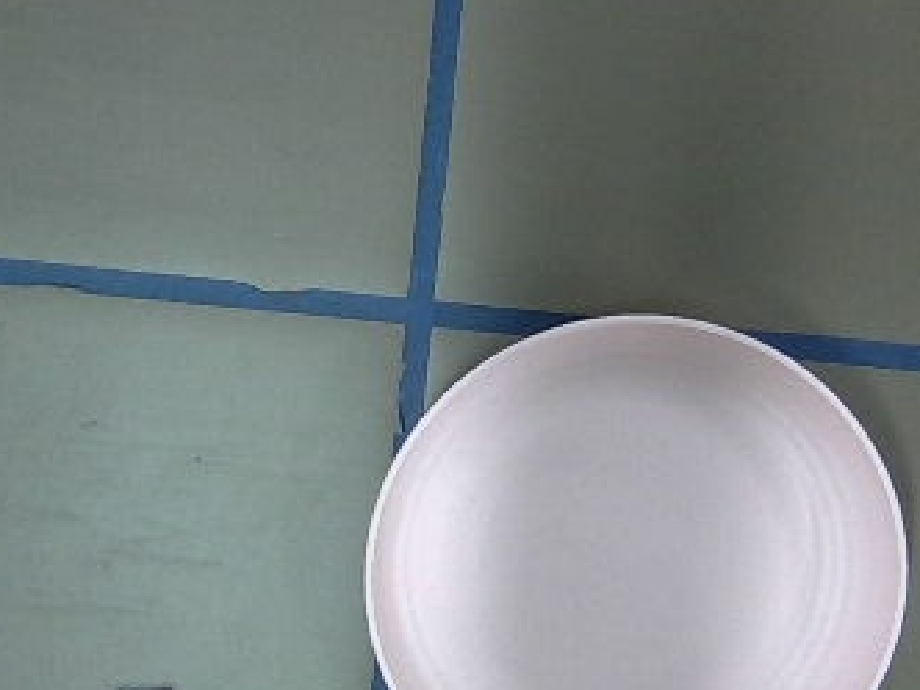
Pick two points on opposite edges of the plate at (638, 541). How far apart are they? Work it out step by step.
True size ≈ 19.7 cm
Edges: (367, 575), (904, 575)
Size in the image = 904 − 367 = 537 px
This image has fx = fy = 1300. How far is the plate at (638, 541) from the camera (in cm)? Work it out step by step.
Depth = focal length × true size / size in the image = 1300 × 19.7 / 537 = 47.7 cm
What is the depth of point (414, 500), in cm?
47.9
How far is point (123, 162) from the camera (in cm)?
47.2
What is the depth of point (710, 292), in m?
0.481
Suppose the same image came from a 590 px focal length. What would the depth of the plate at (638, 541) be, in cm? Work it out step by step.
Depth = focal length × true size / size in the image = 590 × 19.7 / 537 = 21.6 cm
